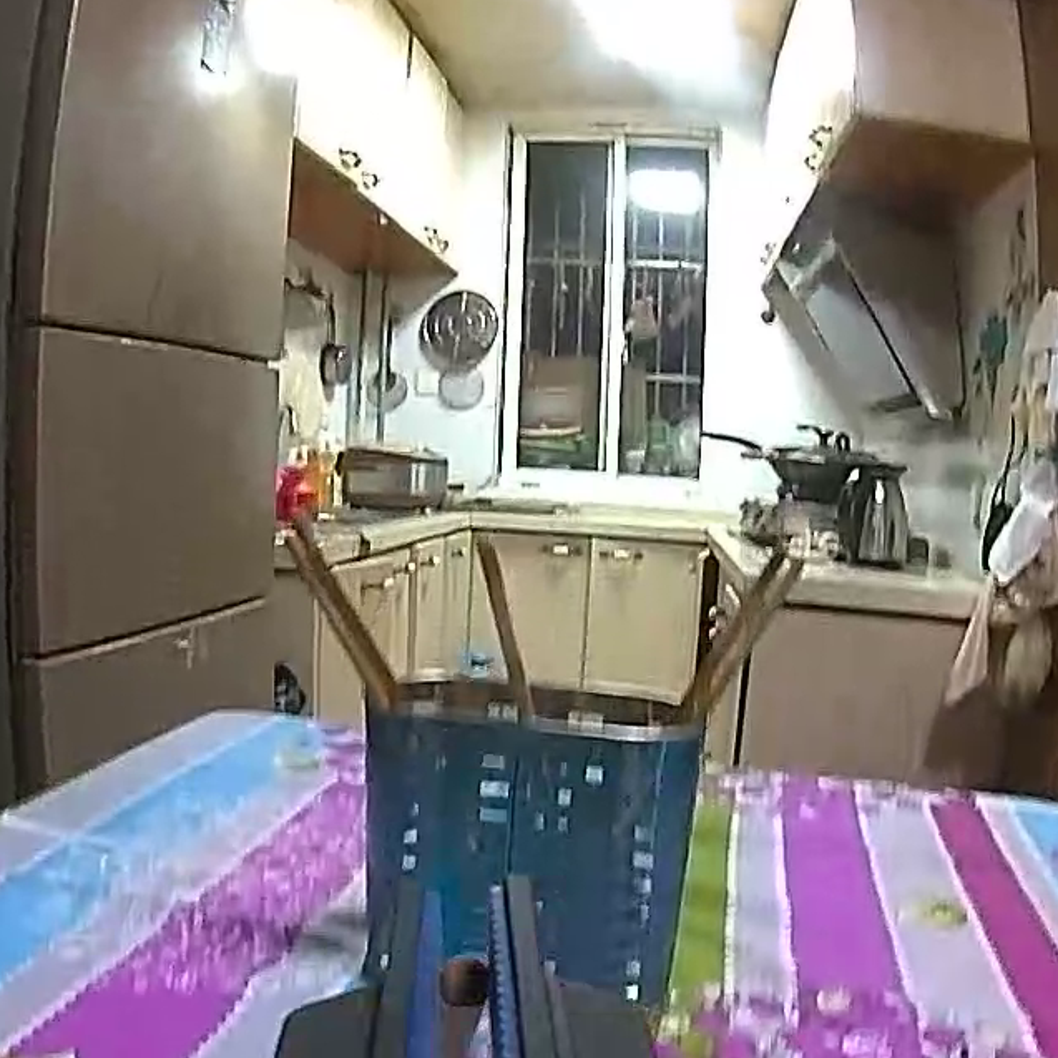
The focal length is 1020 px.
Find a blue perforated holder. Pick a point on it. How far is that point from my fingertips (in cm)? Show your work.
Where the fingertips would meet: at (474, 954), depth ≈ 12.9 cm
Blue perforated holder: at (575, 799), depth ≈ 42.4 cm
Ahead = object depth - fingertip depth = 42.4 - 12.9 = 29.5 cm
Right of the fingertips ≈ 4.5 cm
Down from the fingertips ≈ 1.7 cm
Distance = √(ahead² + right² + down²) = √(29.5² + 4.5² + 1.7²) = 29.9 cm
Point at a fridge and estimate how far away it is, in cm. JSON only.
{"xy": [30, 102], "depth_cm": 89.6}
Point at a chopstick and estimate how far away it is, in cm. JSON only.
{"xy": [316, 573], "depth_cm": 42.2}
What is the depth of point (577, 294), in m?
3.620
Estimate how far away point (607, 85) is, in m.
3.105
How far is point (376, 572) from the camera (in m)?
2.286
